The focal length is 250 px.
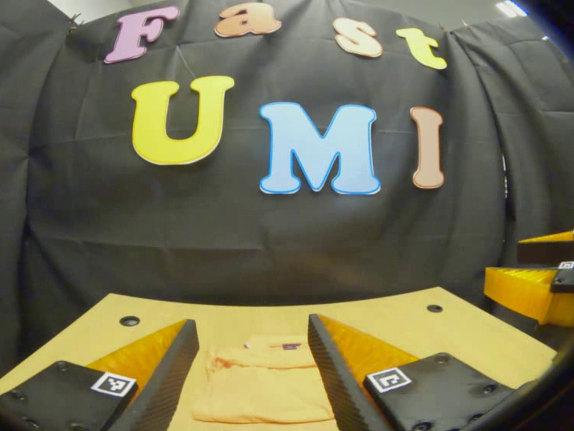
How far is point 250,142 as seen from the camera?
72.4 cm

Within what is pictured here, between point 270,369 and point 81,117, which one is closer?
point 270,369

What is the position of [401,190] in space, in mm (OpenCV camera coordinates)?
(391, -90, 768)

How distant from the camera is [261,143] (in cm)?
73.1

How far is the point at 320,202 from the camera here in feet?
2.452

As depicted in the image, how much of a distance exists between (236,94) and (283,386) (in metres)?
0.892

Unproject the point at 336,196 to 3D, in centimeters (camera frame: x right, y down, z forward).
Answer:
(15.4, -6.4, 75.1)

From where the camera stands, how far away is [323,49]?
0.725m

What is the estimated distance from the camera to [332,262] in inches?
30.02

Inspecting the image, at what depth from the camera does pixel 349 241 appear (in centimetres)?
76.3

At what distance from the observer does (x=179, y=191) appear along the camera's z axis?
699 millimetres

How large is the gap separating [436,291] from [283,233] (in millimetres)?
622

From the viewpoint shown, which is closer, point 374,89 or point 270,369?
point 270,369

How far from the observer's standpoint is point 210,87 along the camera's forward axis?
0.685 metres

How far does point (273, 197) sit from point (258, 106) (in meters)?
0.337

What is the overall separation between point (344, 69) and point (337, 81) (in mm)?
82

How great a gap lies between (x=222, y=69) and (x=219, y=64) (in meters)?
0.027

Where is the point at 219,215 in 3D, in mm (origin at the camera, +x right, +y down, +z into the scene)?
(-202, 1, 727)

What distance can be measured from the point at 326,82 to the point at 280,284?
0.788m

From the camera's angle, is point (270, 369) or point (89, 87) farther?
point (89, 87)

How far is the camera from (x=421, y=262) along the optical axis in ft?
2.615
